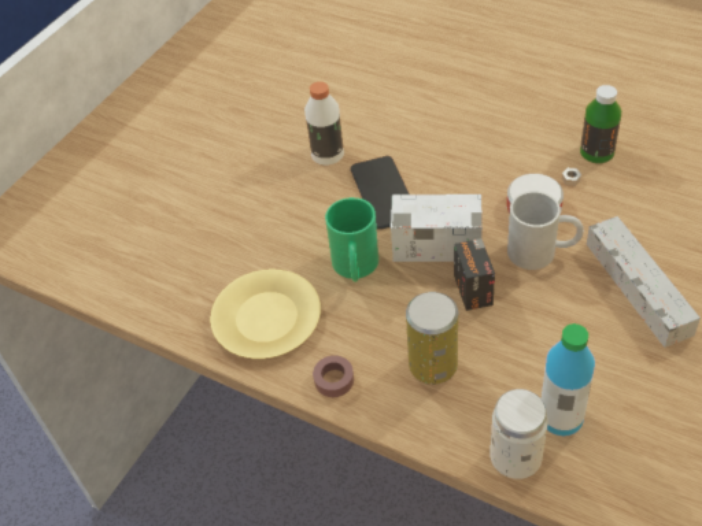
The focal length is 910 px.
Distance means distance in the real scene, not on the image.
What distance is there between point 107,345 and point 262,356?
793mm

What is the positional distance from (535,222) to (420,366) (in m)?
0.310

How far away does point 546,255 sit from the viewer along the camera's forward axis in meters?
1.309

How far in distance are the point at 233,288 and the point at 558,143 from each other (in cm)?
58.9

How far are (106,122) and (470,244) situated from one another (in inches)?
28.78

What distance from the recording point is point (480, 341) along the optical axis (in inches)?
49.40

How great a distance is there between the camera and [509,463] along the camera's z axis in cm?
109.3

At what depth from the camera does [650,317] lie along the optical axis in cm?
123.2

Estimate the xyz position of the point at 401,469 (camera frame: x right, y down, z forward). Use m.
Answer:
(0.117, 0.476, 2.136)

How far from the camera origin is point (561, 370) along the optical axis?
1057mm

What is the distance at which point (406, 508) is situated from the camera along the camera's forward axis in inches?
81.61

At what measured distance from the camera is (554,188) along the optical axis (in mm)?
1381

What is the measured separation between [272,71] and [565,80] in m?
0.535

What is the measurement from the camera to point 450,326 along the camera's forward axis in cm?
112.9

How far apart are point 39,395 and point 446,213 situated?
0.940m

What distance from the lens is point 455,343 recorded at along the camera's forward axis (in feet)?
3.838

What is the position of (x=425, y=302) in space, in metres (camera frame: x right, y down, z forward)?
(0.095, 0.049, 1.153)

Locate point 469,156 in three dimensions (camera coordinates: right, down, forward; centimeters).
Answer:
(19.6, -17.5, 149.0)
